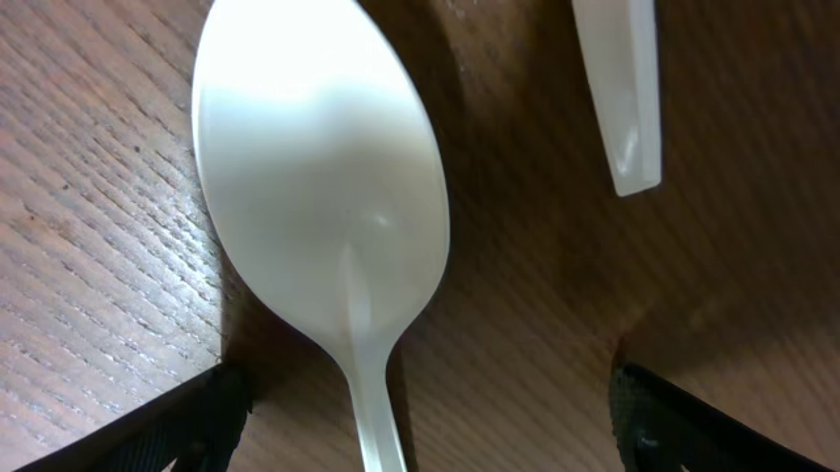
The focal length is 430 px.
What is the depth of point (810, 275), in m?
0.089
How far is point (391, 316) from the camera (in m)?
0.083
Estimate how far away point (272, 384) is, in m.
0.096
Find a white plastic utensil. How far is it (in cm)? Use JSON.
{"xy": [319, 157], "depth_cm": 6.9}
